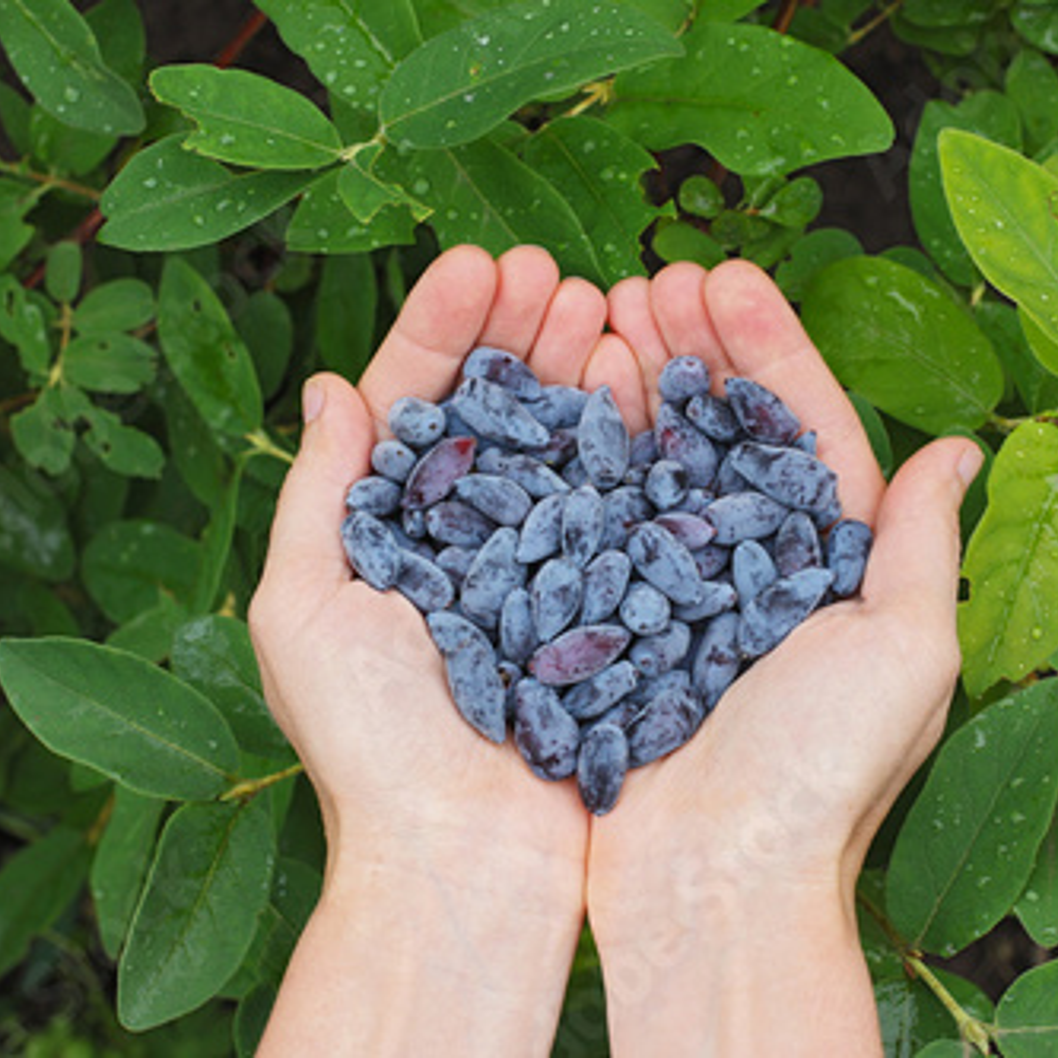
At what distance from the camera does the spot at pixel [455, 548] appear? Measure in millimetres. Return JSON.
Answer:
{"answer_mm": 611}
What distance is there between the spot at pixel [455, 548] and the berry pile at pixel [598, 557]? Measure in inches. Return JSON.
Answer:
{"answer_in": 1.6}
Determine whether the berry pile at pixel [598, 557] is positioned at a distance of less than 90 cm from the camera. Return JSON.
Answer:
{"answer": true}
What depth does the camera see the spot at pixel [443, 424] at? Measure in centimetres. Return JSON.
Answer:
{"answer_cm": 61.2}
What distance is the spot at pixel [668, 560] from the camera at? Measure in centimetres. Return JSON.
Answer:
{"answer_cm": 60.1}
